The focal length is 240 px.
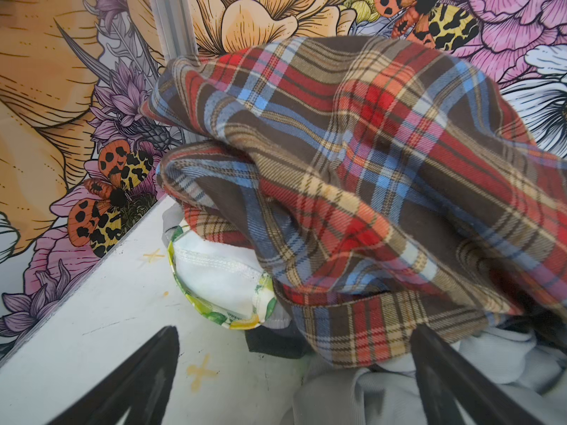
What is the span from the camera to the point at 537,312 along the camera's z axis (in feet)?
0.43

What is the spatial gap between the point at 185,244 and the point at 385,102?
157 millimetres

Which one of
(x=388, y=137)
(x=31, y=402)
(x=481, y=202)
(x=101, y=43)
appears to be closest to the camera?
(x=481, y=202)

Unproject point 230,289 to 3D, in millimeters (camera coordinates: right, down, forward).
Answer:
(-37, 51, 173)

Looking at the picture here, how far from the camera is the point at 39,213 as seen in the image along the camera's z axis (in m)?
0.26

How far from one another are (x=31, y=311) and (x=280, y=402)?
273 millimetres

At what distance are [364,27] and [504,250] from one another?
344 millimetres

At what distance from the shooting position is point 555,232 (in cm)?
10.2

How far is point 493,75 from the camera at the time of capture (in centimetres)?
32.0

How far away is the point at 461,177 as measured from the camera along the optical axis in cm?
11.4

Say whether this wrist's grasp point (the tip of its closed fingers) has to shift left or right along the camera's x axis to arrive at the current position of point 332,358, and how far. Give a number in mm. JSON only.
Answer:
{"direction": "right", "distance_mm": 22}

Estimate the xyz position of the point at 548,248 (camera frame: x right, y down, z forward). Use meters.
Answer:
(0.120, 0.015, 0.102)

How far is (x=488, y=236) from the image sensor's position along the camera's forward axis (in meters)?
0.12

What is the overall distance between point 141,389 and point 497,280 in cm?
18.2

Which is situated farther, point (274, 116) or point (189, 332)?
point (189, 332)

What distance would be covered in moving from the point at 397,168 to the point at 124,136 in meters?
0.35

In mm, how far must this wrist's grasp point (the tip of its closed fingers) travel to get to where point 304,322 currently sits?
39

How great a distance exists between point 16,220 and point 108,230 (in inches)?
3.87

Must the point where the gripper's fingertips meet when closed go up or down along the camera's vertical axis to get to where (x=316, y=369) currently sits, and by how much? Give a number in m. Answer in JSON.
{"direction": "down", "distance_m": 0.057}

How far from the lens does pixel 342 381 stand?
14.7cm

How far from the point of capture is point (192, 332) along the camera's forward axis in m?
0.21

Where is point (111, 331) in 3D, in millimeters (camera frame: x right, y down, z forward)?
(-146, 95, 216)

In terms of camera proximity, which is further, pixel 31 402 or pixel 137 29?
pixel 137 29

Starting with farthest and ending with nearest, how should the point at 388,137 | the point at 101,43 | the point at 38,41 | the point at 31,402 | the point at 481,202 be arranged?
the point at 101,43, the point at 38,41, the point at 31,402, the point at 388,137, the point at 481,202

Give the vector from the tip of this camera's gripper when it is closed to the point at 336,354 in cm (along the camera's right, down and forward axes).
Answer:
(2.4, 2.3, 3.3)

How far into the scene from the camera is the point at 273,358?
0.20 m
